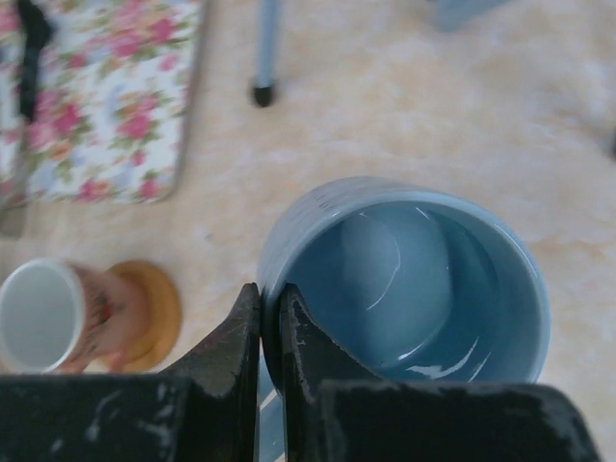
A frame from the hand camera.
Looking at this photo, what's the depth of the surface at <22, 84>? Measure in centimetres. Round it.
approximately 37 cm
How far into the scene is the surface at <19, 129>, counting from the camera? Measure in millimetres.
approximately 395 mm
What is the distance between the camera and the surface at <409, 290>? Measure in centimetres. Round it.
approximately 18 cm
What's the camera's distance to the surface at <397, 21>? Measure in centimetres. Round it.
approximately 32 cm
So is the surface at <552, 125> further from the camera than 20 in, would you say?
nope
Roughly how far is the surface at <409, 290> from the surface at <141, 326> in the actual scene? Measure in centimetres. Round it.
approximately 21 cm
